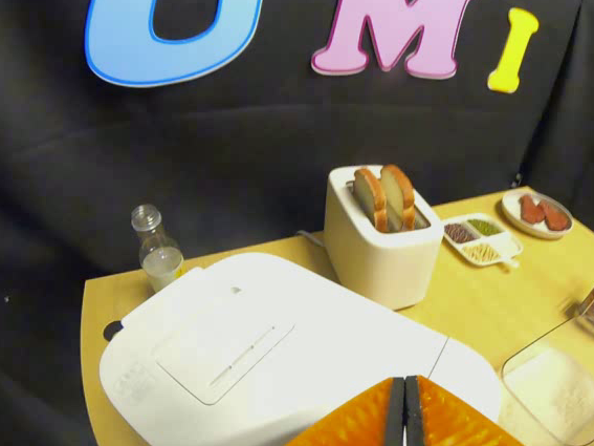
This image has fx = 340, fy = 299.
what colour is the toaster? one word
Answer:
White
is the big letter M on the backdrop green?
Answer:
No, it's pink.
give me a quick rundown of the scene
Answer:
A wooden-look table stands against a black cloth backdrop with big colourful letters on it. On the table are a large white rounded appliance, a white toaster holding bread, a clear bottle, a divided dish of small items and a plate with reddish-brown pieces. Orange and black gripper parts show at the bottom edge.
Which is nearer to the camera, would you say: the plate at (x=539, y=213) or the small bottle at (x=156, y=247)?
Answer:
The small bottle
